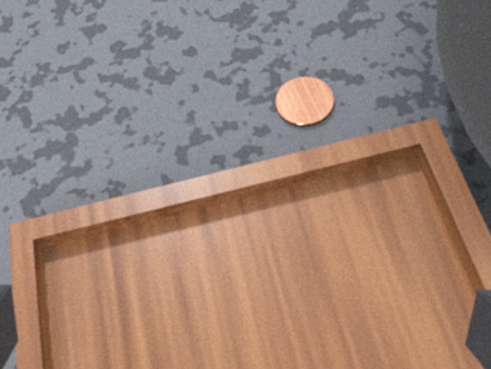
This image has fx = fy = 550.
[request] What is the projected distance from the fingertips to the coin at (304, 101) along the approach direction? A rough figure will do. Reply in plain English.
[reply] The approach depth from the fingertips to the coin at (304, 101) is about 9 cm.
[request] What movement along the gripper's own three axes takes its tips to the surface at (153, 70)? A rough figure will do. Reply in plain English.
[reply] In the end effector's own frame, reaching the surface at (153, 70) takes a move of 3 cm to the left, 5 cm up and 11 cm forward.
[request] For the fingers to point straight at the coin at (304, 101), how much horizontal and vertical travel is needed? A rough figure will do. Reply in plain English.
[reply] The gripper is lined up with the coin at (304, 101) once it moves 3 cm to the right and 4 cm up.
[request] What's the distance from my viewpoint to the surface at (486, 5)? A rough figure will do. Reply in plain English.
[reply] As far as I can tell, the surface at (486, 5) is 19 cm from the camera.
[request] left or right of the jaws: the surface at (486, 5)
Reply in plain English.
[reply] With the gripper as reference, the surface at (486, 5) sits to the right.
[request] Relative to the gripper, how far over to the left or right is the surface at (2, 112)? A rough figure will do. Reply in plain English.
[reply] Measured left/right from the fingertips, the surface at (2, 112) sits 9 cm to the left.
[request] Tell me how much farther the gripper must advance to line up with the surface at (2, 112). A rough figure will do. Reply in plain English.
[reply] The forward distance from the fingertips along the approach axis to the surface at (2, 112) is 11 cm.
